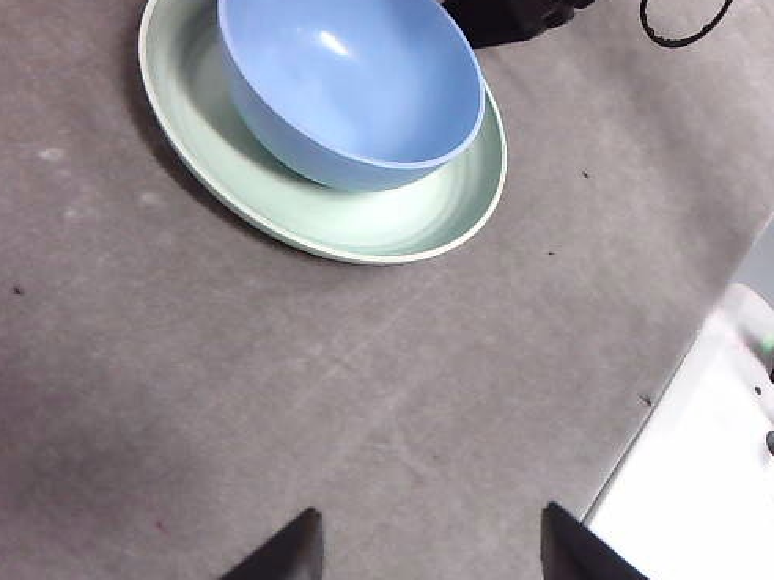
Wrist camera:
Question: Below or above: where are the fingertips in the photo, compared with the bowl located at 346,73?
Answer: below

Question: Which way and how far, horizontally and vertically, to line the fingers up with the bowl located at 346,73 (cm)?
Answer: left: 5.2 centimeters, then up: 8.0 centimeters

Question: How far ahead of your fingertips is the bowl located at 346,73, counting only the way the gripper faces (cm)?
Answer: 33.7 centimeters

